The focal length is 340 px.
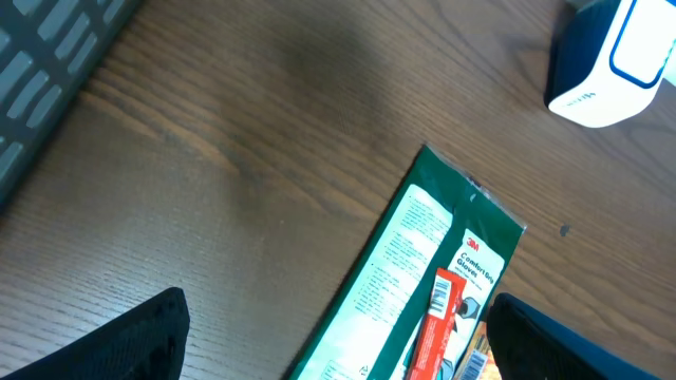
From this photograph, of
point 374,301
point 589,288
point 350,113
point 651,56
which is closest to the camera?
point 374,301

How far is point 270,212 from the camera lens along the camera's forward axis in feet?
0.895

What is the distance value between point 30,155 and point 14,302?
3.67 inches

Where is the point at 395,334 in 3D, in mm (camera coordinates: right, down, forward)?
(45, 118, 281)

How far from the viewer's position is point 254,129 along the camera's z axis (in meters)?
0.274

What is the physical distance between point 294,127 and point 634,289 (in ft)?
1.486

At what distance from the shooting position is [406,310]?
286 mm

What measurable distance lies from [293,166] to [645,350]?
1.572 feet

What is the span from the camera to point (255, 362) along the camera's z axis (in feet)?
0.847

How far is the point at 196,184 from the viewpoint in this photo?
0.256 metres

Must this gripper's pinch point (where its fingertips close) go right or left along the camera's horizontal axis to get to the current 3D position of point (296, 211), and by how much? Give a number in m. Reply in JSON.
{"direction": "left", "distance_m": 0.035}

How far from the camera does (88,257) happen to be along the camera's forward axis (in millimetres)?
228

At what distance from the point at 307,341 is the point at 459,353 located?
0.447ft

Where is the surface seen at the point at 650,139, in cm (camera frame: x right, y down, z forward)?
(41.2, -6.8, 45.1)

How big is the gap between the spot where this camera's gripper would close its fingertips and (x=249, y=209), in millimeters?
186

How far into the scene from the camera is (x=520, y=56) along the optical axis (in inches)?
15.11

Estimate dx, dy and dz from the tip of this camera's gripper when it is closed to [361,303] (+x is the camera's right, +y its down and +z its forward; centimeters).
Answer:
(1.8, 5.7, 18.1)

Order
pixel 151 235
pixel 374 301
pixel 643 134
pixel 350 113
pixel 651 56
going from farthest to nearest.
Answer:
pixel 643 134 > pixel 651 56 > pixel 350 113 > pixel 374 301 > pixel 151 235

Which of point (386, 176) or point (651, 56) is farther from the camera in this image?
point (651, 56)

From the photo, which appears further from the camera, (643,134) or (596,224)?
(643,134)

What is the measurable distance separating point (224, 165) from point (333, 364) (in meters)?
0.175

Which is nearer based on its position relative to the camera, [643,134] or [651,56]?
[651,56]

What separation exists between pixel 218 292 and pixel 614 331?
0.444m

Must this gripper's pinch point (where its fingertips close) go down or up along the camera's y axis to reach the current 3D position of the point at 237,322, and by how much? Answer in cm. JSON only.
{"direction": "down", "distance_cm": 6.5}

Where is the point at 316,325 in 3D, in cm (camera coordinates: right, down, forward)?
(-2.0, 10.9, 27.7)

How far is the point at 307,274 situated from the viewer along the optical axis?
0.278 m

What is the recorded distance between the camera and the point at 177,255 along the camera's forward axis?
0.811 ft
